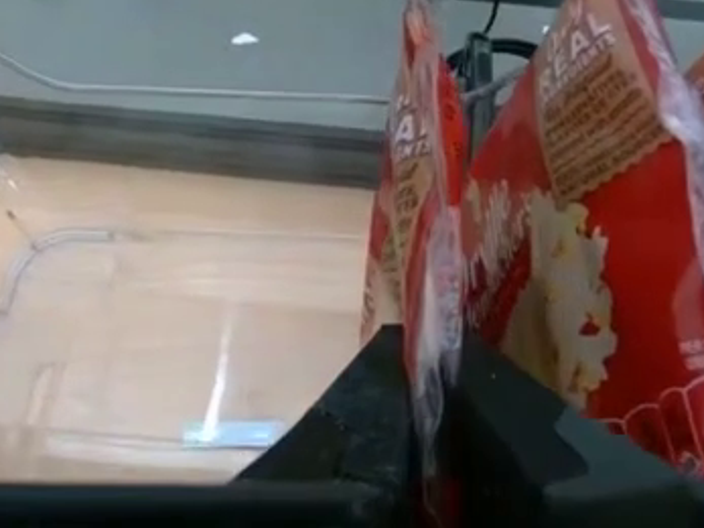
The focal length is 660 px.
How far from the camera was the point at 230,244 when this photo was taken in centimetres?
28.5

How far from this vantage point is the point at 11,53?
4.737 ft

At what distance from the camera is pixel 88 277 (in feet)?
0.908

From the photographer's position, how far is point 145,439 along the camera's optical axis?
9.72 inches

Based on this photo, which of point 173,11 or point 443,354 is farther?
point 173,11

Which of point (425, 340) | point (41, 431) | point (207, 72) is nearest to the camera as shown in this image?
point (425, 340)

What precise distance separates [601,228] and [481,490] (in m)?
0.051

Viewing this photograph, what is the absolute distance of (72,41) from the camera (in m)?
1.464

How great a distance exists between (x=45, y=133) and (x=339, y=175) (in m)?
0.137

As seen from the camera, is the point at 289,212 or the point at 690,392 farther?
the point at 289,212

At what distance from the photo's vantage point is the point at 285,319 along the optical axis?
0.884ft

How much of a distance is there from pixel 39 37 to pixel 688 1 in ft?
5.057

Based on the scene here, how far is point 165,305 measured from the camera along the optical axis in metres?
0.272

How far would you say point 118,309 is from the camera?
0.887 feet

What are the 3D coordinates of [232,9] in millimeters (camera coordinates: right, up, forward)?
(-282, 600, 1517)

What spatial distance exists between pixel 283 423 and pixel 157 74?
1.329 metres

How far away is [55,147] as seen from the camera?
301mm

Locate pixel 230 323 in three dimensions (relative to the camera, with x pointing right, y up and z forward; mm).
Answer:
(-49, -24, 268)

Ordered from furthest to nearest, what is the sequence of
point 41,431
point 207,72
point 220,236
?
point 207,72, point 220,236, point 41,431

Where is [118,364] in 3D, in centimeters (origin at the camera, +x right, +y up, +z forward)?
(-9.2, -3.9, 26.0)

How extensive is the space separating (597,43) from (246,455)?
19.0 centimetres

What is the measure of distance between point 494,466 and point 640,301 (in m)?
0.042

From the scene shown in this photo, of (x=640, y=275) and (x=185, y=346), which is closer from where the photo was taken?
(x=640, y=275)
